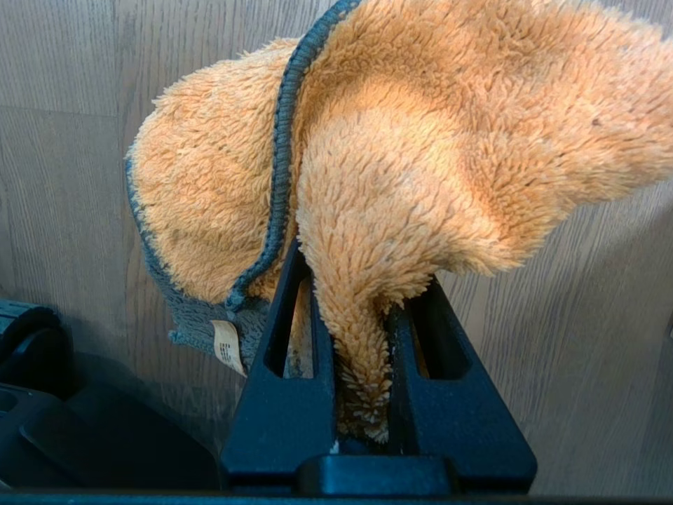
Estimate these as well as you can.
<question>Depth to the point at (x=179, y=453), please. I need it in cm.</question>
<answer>49.8</answer>
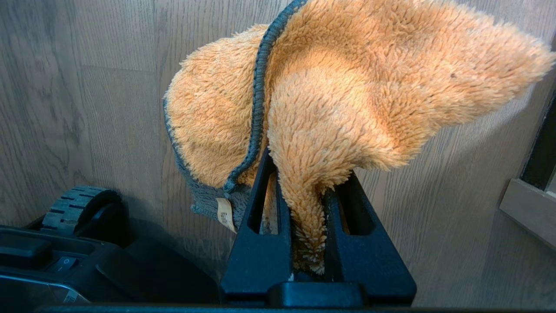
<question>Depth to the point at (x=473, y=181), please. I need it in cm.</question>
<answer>47.0</answer>
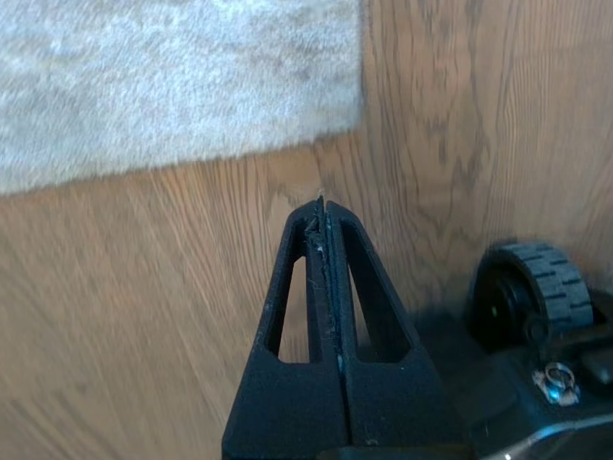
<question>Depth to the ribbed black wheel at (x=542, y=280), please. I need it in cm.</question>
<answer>49.7</answer>
